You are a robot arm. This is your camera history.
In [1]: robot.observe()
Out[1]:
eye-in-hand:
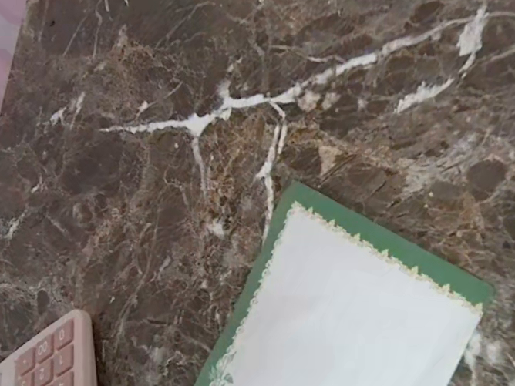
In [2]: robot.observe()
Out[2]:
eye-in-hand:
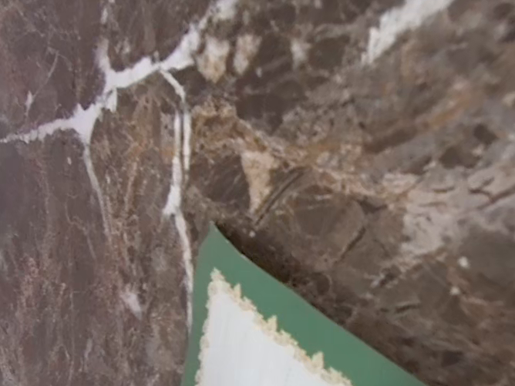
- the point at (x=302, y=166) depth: 5.0 inches.
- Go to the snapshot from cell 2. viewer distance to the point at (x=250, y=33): 5.6 inches.
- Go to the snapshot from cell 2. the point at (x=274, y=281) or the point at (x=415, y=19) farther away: The point at (x=274, y=281).
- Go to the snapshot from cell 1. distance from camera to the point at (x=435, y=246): 8.7 inches.
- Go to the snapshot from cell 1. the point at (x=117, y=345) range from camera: 13.5 inches.
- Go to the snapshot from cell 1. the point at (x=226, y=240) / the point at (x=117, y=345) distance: 4.1 inches.
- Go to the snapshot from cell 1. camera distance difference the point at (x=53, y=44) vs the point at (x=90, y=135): 2.7 inches.
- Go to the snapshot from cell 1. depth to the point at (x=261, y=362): 10.3 inches.
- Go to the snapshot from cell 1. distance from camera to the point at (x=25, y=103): 19.5 inches.
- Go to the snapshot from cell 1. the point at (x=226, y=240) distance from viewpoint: 12.0 inches.
